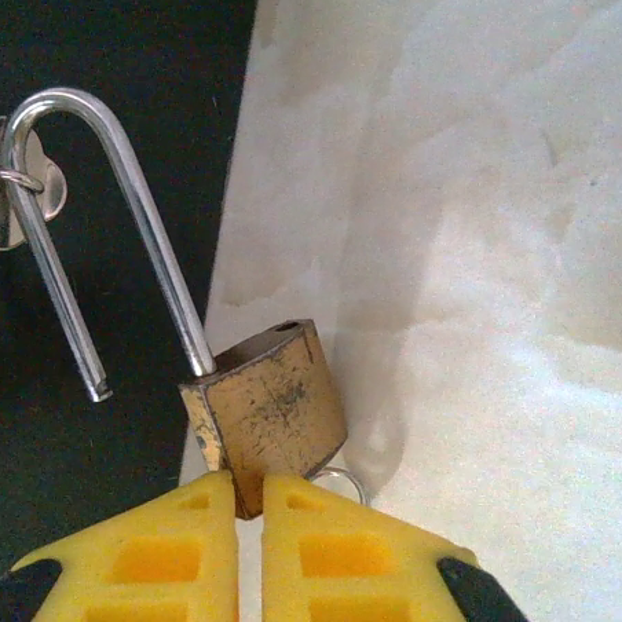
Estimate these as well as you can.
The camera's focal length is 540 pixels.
If a spotlight sweeping sideways lit the shackle at <57, 99> first and then the padlock at <264, 409>, which way was it moving, left or right?
Answer: Right
A card covers exactly one half of the image, right or left. Which half must it be if the shackle at <57, 99> is hidden?
Answer: Left
